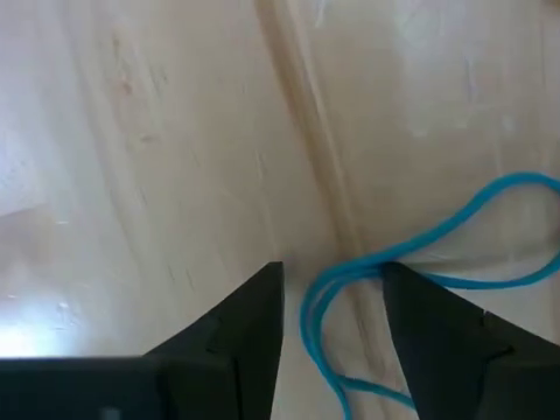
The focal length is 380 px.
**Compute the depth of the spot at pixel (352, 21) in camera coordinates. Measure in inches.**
~3.1 inches

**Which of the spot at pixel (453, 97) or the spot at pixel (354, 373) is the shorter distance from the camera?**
The spot at pixel (453, 97)

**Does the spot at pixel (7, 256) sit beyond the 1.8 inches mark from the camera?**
Yes

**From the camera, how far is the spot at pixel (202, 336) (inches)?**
~2.5 inches

